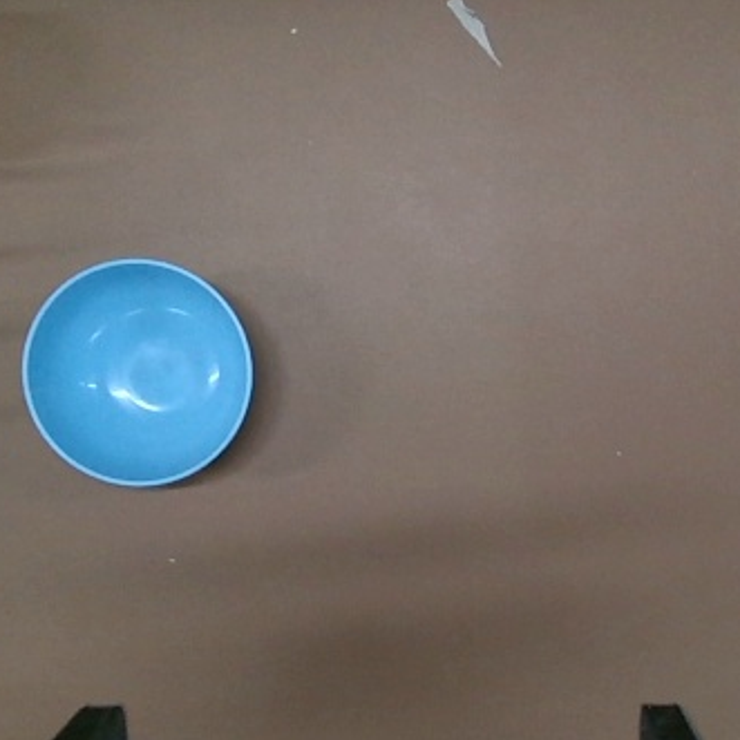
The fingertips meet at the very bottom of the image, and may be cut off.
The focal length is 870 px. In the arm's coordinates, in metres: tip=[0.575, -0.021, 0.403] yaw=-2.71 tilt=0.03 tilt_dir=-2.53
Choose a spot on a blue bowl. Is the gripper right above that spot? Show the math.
Blue bowl: at (137, 370)
Going straight down, the gripper lands at: (405, 441)
Error right in the image ≈ -0.169 m
Error up in the image ≈ 0.051 m
Image right, in the arm's axes = (cos(yaw), sin(yaw)) = (cos(-2.71), sin(-2.71)) = (-0.908, -0.418)
Image up, in the arm's axes = (-sin(yaw), cos(yaw)) = (0.418, -0.908)
Move = error right * image right + error up * image up = -0.169 * (-0.908, -0.418) + 0.051 * (0.418, -0.908) = (0.175, 0.024) m
Target = tip + move = (0.575, -0.021) + (0.175, 0.024) = (0.750, 0.003) m
Length of the move = sqrt(0.175^2 + 0.024^2) = 0.177 m
Lined up (within 0.02 m)? 0.177 >= 0.02, so no
